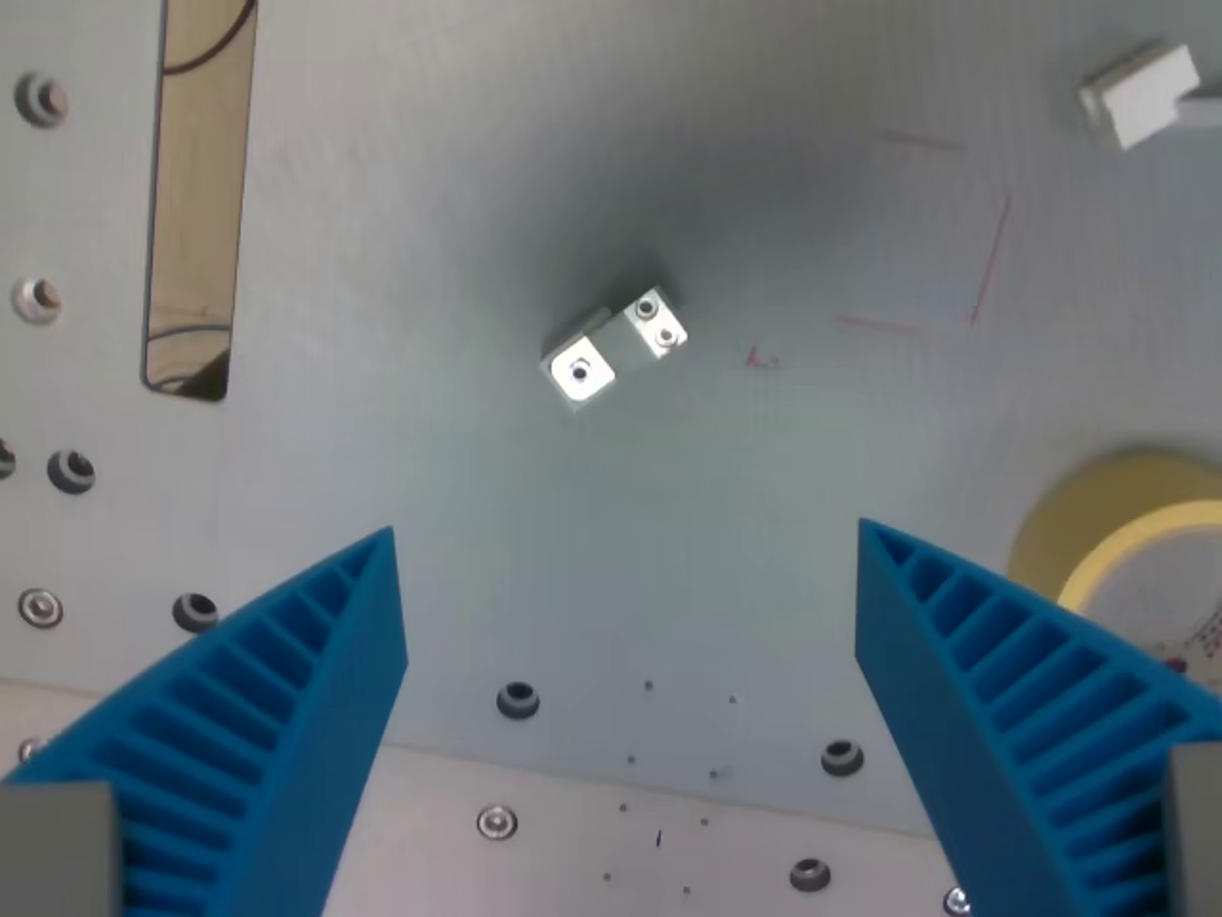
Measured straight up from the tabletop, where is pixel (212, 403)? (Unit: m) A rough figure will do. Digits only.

0.00

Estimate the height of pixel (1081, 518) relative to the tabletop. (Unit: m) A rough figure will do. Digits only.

0.03

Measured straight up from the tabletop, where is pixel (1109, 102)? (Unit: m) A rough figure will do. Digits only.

0.02

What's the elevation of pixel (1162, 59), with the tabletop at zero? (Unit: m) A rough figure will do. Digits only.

0.02

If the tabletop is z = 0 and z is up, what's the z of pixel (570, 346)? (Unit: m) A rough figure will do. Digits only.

0.02

